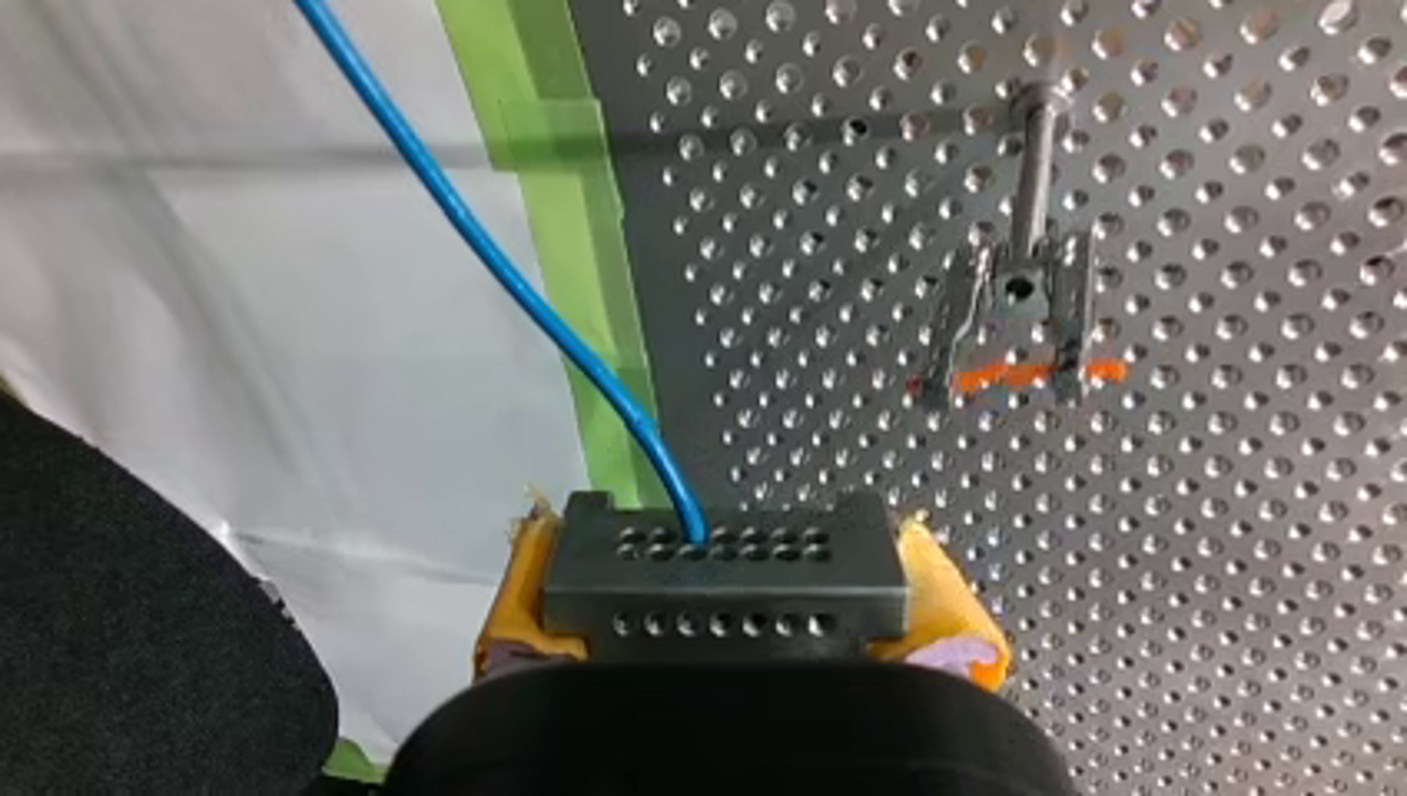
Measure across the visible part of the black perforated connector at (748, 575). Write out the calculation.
True size ≈ 4.0 cm
Edges: (545, 575), (900, 575)
Size in the image = 900 - 545 = 355 px
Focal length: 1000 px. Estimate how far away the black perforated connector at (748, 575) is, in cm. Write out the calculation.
Distance = focal length * true size / size in the image = 1000 * 4.0 / 355 = 11.3 cm
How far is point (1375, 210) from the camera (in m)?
0.31
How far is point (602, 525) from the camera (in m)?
0.12
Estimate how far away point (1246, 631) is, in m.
0.42
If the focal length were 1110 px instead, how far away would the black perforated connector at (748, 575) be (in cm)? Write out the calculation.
Distance = focal length * true size / size in the image = 1110 * 4.0 / 355 = 12.5 cm
